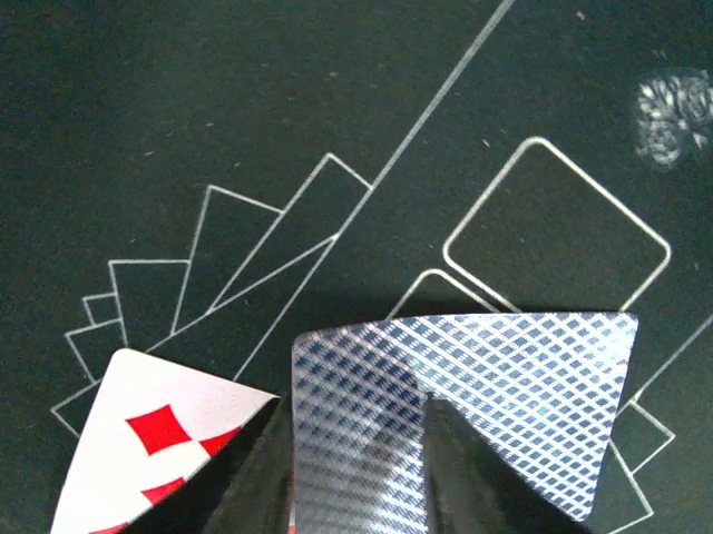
What's the depth to point [646, 368]? Answer in cm. 11 cm
Give me the range from the camera to point [18, 183]. Answer in cm. 9 cm
Estimate the distance between the camera and point [322, 152]. Answer in cm. 9 cm
In this picture, how far from the camera is point [537, 458]? Answer in cm. 11 cm
